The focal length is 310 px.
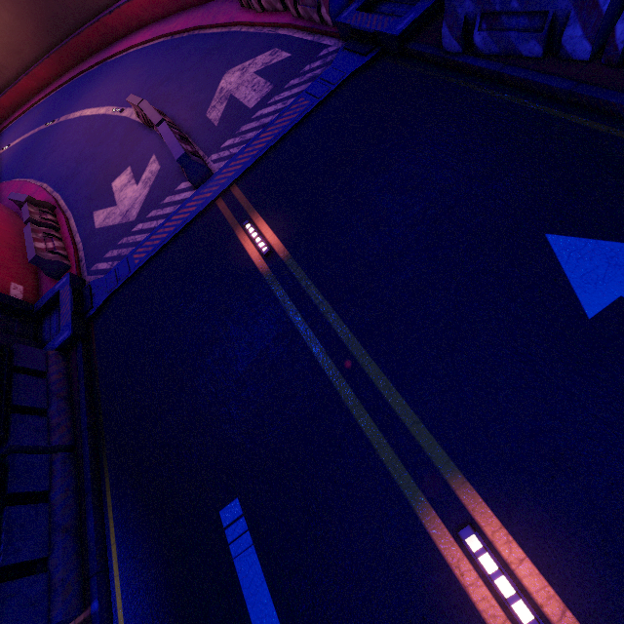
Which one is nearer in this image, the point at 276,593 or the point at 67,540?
the point at 276,593

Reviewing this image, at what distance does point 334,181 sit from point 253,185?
2.21m

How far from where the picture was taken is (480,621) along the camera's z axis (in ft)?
9.44

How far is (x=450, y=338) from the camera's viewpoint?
3.98 m

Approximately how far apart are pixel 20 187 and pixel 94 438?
56.7 feet

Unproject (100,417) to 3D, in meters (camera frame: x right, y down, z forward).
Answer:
(-4.31, 2.16, 6.36)

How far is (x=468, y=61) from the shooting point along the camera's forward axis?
5.53 metres

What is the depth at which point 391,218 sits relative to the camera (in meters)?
5.14

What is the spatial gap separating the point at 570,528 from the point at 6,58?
133ft

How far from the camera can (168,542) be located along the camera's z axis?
4.59m

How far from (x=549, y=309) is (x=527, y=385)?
94 centimetres

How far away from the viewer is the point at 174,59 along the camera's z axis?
1384 cm

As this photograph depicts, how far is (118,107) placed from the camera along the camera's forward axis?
14680mm

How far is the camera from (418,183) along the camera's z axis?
5.18 meters

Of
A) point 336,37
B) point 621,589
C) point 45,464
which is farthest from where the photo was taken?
point 336,37

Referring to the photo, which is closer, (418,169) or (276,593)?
(276,593)

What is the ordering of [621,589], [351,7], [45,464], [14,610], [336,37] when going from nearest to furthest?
[621,589] → [14,610] → [45,464] → [351,7] → [336,37]

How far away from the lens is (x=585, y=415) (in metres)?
3.12

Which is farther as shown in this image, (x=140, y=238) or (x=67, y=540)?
(x=140, y=238)

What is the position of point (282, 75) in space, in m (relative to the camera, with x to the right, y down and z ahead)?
(-0.84, -6.68, 8.81)

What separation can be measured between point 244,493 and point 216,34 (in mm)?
16366

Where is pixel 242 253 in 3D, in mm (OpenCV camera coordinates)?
(-1444, -1201, 6461)

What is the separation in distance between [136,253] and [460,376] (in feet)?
27.0
